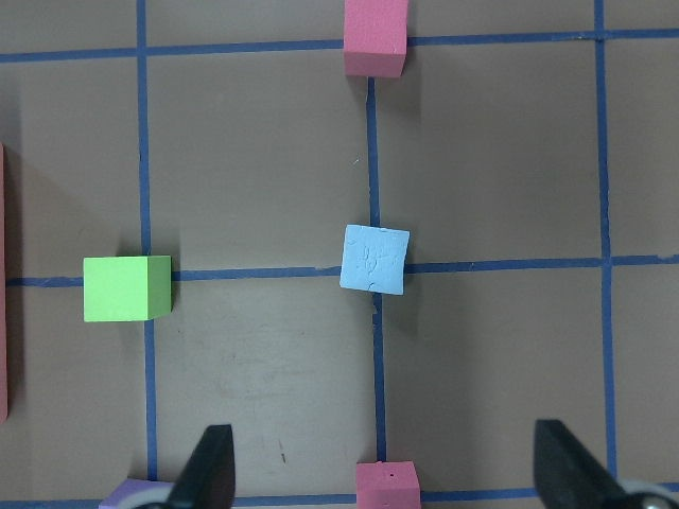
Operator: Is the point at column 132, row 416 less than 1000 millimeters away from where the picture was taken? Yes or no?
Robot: Yes
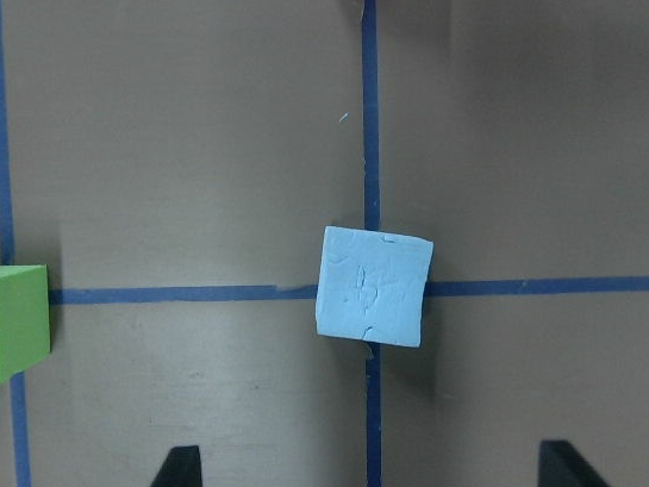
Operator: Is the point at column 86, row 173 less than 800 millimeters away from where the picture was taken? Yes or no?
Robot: Yes
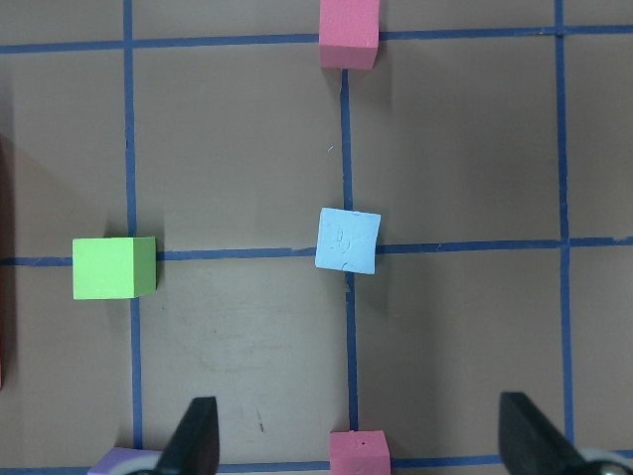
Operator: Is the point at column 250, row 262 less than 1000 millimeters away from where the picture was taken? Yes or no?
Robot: Yes
